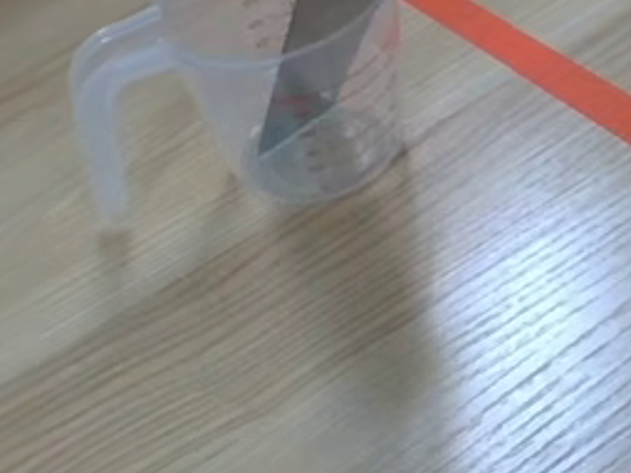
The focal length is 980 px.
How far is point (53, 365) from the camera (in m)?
0.383
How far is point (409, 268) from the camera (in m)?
0.363
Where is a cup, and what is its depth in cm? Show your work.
Pixel: (303, 120)
Edges: (73, 82), (396, 47)
Span in the image = √((396 - 73)² + (82 - 47)²) = 325 px
Real span ≈ 12.2 cm
Distance from the camera = focal length · real span / span in the image = 980 · 12.2 / 325 = 36.8 cm
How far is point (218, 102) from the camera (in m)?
0.361
